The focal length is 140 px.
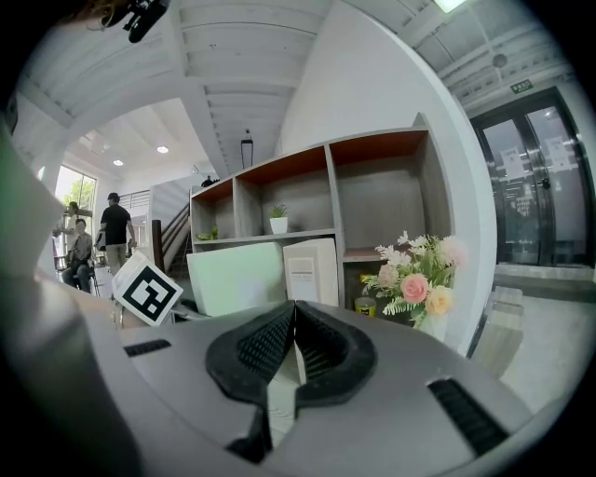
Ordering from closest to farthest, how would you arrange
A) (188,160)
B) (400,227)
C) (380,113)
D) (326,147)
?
(326,147)
(400,227)
(380,113)
(188,160)

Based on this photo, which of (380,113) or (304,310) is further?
(380,113)

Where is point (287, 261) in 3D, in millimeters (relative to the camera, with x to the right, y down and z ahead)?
(-16, 44, 216)

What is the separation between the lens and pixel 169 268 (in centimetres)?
249.5

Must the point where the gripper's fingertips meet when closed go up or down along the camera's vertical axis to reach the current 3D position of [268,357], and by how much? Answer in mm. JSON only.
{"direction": "down", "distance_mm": 26}

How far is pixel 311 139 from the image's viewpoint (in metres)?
1.043

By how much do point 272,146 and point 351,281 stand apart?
3.003m

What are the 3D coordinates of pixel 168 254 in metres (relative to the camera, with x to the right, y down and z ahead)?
(-3.006, 0.497, 2.548)

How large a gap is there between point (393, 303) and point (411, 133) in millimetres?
359

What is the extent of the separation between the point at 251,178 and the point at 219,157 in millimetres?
2875

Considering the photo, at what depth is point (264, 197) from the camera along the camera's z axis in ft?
1.760

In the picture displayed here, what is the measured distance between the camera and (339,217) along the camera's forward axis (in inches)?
11.90

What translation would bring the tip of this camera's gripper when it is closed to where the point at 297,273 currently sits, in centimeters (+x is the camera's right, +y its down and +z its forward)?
(0.7, 0.8, 10.3)

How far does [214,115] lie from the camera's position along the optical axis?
1.528 m

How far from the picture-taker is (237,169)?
3.247 m

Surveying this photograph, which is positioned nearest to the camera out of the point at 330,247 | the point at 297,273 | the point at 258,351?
the point at 258,351

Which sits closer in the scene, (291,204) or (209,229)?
(291,204)

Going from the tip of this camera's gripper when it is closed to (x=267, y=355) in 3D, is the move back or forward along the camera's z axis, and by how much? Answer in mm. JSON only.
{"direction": "back", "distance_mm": 36}

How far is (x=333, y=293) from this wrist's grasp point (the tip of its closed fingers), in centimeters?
19.0

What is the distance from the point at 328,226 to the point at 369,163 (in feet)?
0.777

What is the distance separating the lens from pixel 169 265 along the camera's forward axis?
2.489 meters

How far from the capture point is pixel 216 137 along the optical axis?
1.952m

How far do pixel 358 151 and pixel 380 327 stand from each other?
0.398 meters

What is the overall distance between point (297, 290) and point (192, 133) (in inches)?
181.21

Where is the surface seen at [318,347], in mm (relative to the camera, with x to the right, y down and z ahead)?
(14, 77, 78)

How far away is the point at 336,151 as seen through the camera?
1.077ft

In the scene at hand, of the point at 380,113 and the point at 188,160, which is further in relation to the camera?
the point at 188,160
